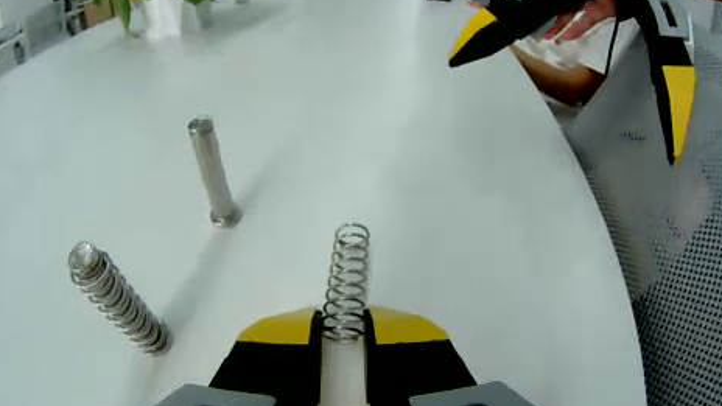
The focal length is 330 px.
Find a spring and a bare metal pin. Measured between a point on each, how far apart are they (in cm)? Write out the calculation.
Spring: at (347, 279), depth ≈ 14.0 cm
Bare metal pin: at (209, 173), depth ≈ 14.7 cm
Gap across the image ≈ 8.0 cm
Depth gap = 14.7 - 14.0 = 0.7 cm
Straight-line distance = √(gap across the image² + depth gap²) = √(8.0² + 0.7²) = 8.0 cm
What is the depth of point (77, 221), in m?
0.160
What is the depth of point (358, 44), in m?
0.420
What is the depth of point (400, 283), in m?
0.138
